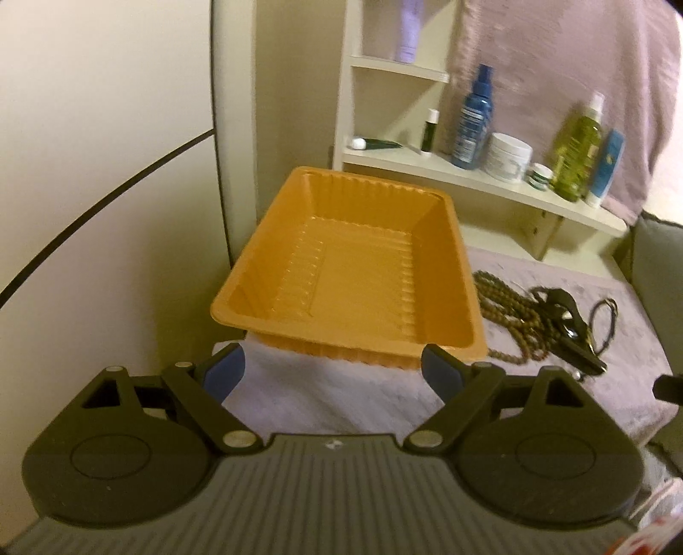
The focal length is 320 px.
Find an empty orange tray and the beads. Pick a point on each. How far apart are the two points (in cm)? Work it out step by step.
Empty orange tray: at (464, 299), depth ≈ 27.5 cm
Beads: at (504, 307), depth ≈ 35.2 cm
Difference across the image ≈ 9.4 cm
Depth difference = 35.2 − 27.5 = 7.7 cm
Straight-line distance = √(difference across the image² + depth difference²) = √(9.4² + 7.7²) = 12.2 cm
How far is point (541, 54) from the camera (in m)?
0.306
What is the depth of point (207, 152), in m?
0.479
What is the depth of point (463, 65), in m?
0.360
